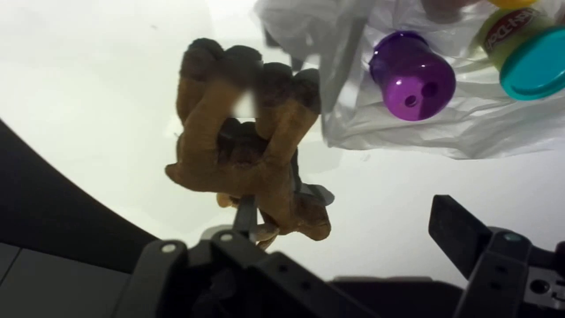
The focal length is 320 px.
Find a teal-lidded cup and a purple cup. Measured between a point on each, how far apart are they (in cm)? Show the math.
Teal-lidded cup: at (521, 54), depth ≈ 20.3 cm
Purple cup: at (411, 79), depth ≈ 20.8 cm
Offset in the image plane ≈ 6.8 cm
Depth offset = 20.8 − 20.3 = 0.5 cm
Straight-line distance = √(offset in the image plane² + depth offset²) = √(6.8² + 0.5²) = 6.8 cm
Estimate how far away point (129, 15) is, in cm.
23.1
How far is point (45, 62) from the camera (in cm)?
25.3
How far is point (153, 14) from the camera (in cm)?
23.1
